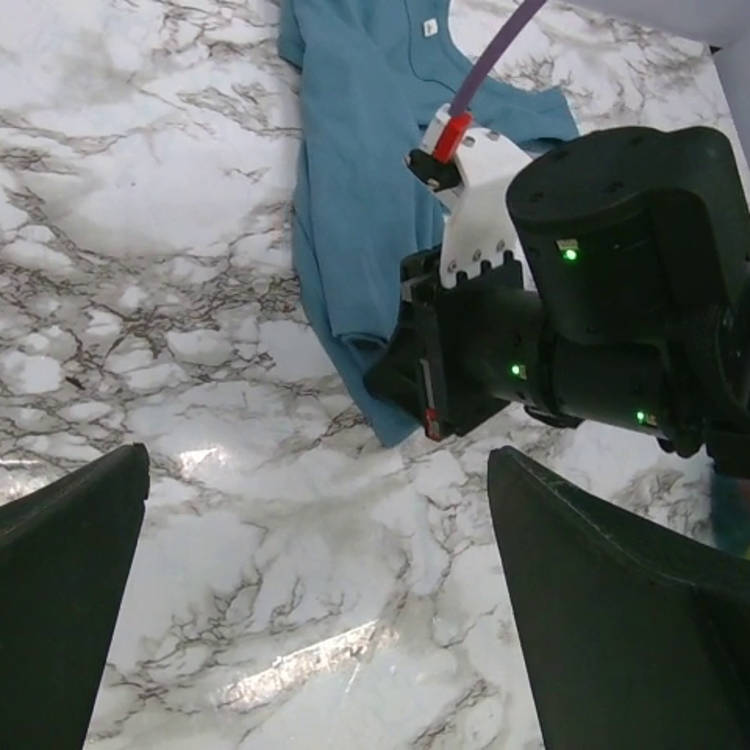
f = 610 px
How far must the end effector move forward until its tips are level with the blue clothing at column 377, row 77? Approximately 37.6 centimetres.
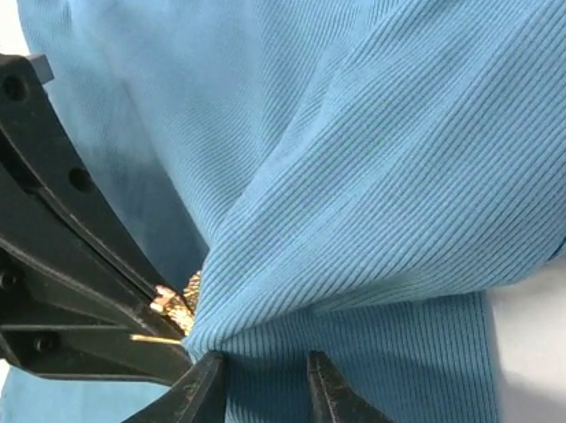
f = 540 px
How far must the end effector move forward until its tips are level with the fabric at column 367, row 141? Approximately 2.6 centimetres.
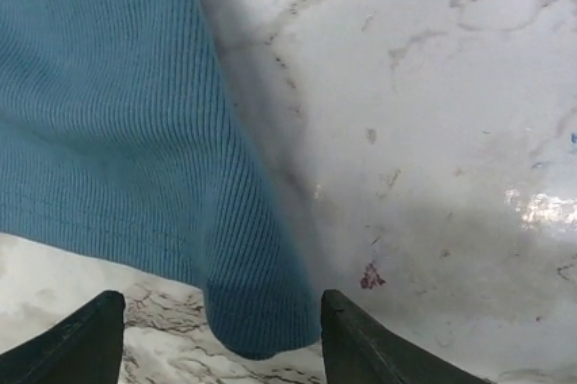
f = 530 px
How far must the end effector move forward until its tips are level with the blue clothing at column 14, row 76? Approximately 5.9 centimetres.
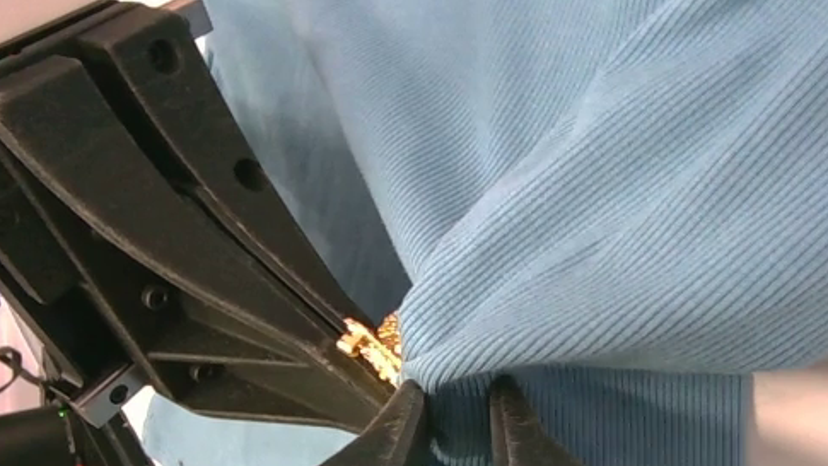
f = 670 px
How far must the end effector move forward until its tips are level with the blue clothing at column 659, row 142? Approximately 2.1 centimetres.
